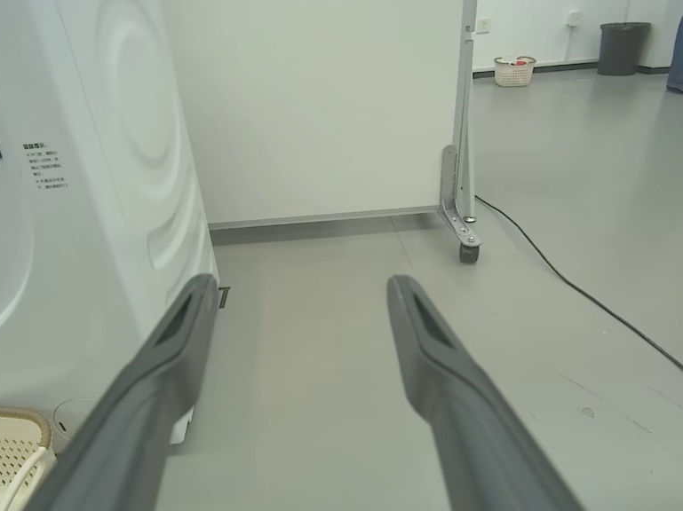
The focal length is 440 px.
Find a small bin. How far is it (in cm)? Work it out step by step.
Pixel: (623, 48)
Endpoints: (599, 46), (642, 50)
Apparent size = sqrt((642 - 599)**2 + (50 - 46)**2) = 43 px
Physical size ~ 27.0 cm
Depth = focal length * physical size / apparent size = 440 * 27.0 / 43 = 276.3 cm
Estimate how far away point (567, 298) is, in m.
0.92
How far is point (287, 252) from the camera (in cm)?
123.5
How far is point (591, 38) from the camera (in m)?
3.06
